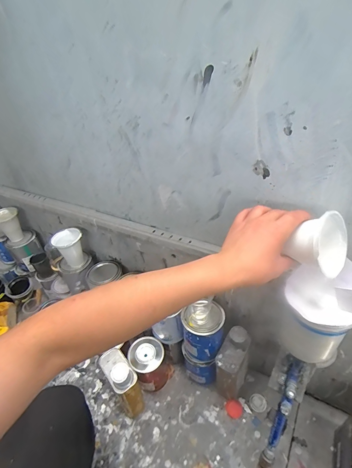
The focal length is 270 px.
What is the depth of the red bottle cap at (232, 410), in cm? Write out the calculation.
Opposite edges: (234, 399), (234, 419)
Real size ≈ 5.4 cm
Size in pixels = 419 − 399 = 20 px
Depth = focal length × real size / size in pixels = 270 × 5.4 / 20 = 72.9 cm
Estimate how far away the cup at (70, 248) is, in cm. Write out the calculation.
Opposite edges: (72, 227), (72, 268)
Real size ≈ 12.8 cm
Size in pixels = 268 − 227 = 41 px
Depth = focal length × real size / size in pixels = 270 × 12.8 / 41 = 84.3 cm
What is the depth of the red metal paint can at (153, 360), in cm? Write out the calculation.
Opposite edges: (137, 338), (162, 388)
Real size ≈ 16.2 cm
Size in pixels = √((162 − 137)² + (388 − 338)²) = 56 px
Depth = focal length × real size / size in pixels = 270 × 16.2 / 56 = 78.1 cm
